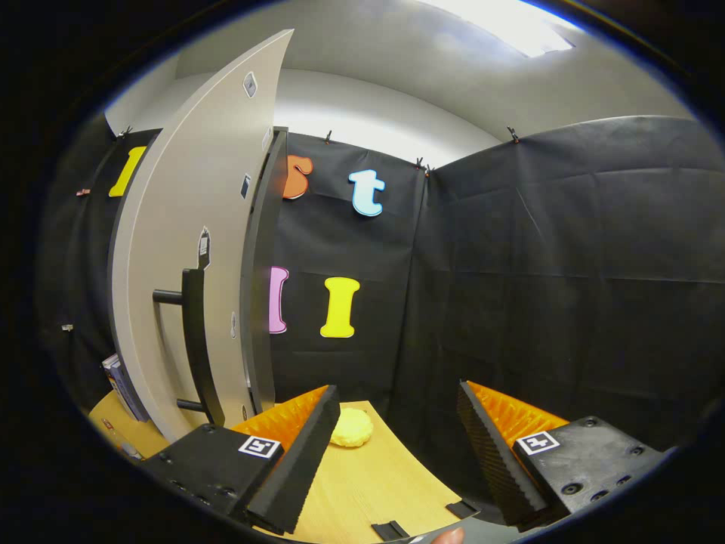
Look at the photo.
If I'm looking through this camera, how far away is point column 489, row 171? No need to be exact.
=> roughly 71cm
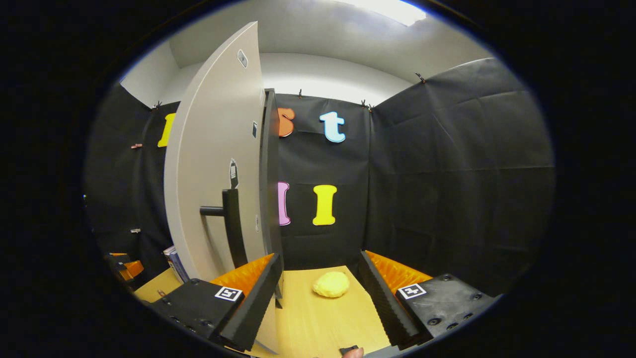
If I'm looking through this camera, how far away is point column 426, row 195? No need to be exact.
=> roughly 59cm
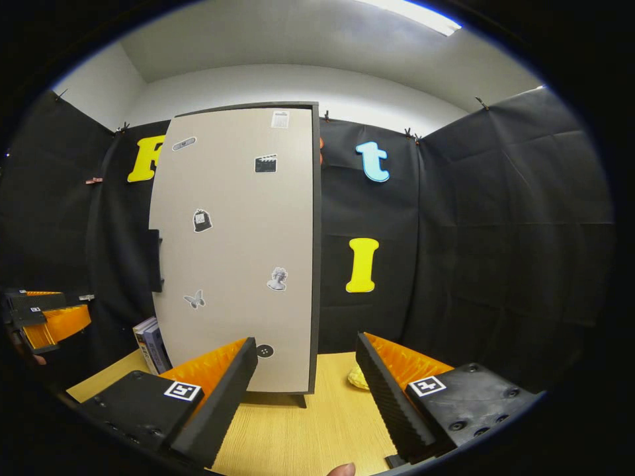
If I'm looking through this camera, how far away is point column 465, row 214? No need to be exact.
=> roughly 70cm
